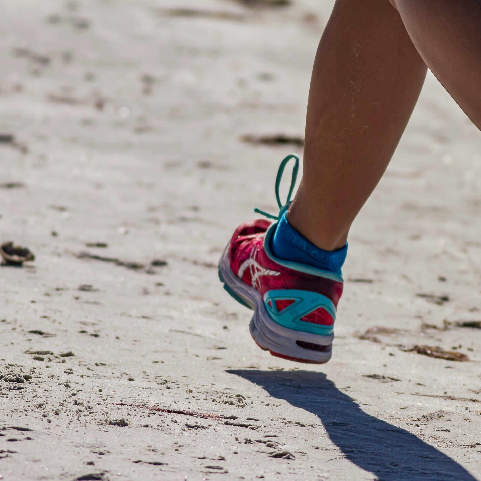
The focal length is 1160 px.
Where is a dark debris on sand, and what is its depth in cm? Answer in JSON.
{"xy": [438, 352], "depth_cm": 138.6}
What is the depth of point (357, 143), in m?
1.242
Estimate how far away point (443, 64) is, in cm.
105.7
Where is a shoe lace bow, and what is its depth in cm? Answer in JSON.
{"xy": [277, 188], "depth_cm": 145.5}
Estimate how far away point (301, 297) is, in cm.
126.6
